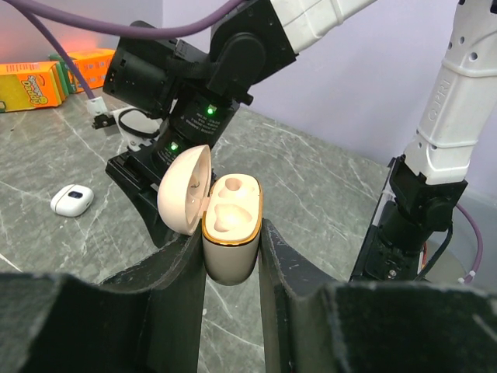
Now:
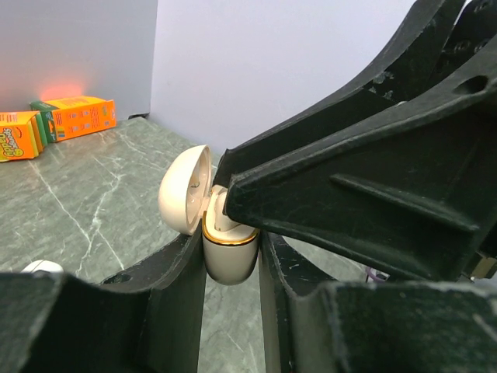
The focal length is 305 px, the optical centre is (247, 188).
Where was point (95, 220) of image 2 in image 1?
hidden
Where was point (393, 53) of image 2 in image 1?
out of view
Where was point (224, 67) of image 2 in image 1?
hidden
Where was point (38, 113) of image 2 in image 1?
[57, 62]
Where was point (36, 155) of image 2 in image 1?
[60, 103]
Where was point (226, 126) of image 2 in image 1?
hidden
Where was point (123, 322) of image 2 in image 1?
on the gripper
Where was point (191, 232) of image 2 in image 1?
on the gripper
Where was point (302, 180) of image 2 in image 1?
moved
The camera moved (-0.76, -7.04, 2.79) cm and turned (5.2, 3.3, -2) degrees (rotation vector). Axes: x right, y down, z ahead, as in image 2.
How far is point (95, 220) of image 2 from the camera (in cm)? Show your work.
Match in image 1: hidden, so can't triangulate
Depth by eye: about 50.6 cm
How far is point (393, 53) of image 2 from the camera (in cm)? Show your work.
Match in image 1: out of view, so can't triangulate
Depth by eye: about 12.2 cm
